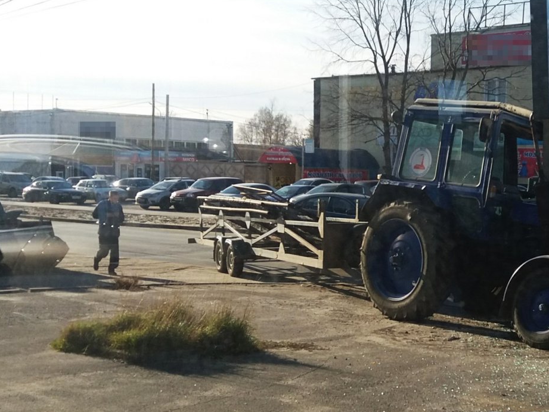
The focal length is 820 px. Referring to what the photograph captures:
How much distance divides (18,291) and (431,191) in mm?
6569

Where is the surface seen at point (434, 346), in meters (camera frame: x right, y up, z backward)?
(1.77, -1.55, -8.96)

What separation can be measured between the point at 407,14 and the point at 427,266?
26435mm

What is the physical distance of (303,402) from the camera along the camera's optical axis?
667 cm

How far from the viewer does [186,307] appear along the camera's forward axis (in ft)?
30.0

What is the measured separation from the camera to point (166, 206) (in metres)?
42.0

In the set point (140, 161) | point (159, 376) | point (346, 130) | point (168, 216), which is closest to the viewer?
point (159, 376)

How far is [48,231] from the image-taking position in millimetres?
15731

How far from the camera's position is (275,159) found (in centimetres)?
5065

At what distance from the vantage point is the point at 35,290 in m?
12.8

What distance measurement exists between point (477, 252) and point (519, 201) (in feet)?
2.66

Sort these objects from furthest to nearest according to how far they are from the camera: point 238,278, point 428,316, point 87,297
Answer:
point 238,278, point 87,297, point 428,316

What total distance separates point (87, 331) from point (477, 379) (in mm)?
3946

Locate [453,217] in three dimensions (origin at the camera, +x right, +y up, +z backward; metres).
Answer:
(2.25, -0.15, -10.24)

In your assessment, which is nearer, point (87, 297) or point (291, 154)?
point (87, 297)

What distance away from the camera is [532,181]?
34.6ft

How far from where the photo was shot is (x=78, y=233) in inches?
1056

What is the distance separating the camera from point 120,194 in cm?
1695

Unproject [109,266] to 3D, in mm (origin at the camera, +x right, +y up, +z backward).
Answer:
(-3157, -1153, -15649)

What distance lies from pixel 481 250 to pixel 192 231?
1811 centimetres

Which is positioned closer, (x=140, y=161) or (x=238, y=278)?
(x=238, y=278)

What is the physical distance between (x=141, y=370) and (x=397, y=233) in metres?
4.29
